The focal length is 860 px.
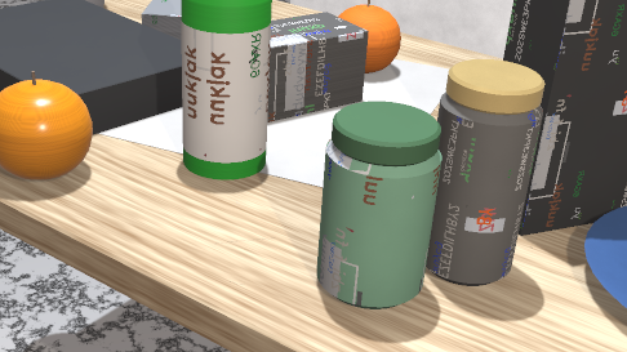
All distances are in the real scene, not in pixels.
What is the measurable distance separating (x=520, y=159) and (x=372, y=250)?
0.105 metres

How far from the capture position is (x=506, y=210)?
1.757 feet

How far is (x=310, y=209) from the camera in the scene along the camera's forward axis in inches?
25.29

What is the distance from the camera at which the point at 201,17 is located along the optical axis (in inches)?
24.35

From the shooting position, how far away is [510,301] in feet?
1.813

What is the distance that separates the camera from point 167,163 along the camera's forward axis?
0.696 m

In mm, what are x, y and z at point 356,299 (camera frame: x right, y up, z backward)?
(26, -76, -526)

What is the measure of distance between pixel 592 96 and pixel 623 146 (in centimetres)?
5.8

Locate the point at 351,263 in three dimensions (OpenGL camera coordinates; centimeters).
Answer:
(2.3, -5.3, -51.7)

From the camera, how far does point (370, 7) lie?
88.2 cm

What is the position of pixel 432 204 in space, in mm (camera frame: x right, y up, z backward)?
(71, -17, -516)

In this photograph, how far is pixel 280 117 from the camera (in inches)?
30.84

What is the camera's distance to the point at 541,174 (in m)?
0.605

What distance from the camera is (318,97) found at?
2.623ft

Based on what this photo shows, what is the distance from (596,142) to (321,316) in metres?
0.239
